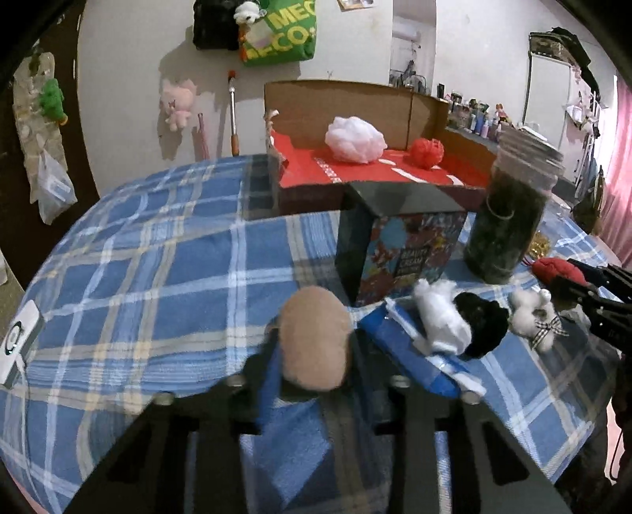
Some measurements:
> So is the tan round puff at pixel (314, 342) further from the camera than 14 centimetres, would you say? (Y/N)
N
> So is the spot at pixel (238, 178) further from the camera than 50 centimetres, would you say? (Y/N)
N
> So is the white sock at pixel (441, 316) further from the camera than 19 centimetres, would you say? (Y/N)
N
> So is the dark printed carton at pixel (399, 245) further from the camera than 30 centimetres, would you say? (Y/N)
N
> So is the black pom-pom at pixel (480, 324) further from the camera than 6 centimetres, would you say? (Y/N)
Y
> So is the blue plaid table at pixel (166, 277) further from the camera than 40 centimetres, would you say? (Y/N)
N
